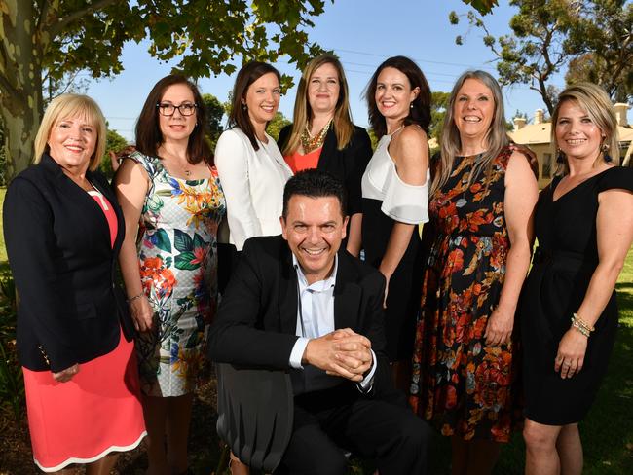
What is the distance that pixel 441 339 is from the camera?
3.30 m

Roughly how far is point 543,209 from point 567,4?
2799 cm

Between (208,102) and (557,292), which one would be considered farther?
(208,102)

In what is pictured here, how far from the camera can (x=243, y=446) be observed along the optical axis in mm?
2555

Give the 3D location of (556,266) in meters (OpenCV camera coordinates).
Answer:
(1.34, 0.16, 2.94)

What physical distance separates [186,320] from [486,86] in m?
2.40

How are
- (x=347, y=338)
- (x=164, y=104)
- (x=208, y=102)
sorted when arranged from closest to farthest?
(x=347, y=338) < (x=164, y=104) < (x=208, y=102)

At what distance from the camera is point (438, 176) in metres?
3.43

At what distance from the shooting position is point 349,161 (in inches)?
144

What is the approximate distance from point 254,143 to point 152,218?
81cm

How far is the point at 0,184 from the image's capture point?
123 ft

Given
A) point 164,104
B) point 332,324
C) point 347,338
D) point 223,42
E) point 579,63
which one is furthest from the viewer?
point 579,63

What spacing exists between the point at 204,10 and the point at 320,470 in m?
5.01

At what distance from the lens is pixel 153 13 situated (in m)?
6.36

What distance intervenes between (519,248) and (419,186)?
691 millimetres

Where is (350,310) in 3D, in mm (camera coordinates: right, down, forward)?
(177, 383, 2789)

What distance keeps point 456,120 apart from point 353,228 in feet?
3.17

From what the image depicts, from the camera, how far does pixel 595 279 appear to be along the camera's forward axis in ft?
8.92

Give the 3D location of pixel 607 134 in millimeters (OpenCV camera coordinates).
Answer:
(1586, -561, 2883)

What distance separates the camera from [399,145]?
10.9 ft

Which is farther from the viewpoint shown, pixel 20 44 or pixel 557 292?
pixel 20 44

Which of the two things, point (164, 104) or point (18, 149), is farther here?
point (18, 149)

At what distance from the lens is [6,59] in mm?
4262
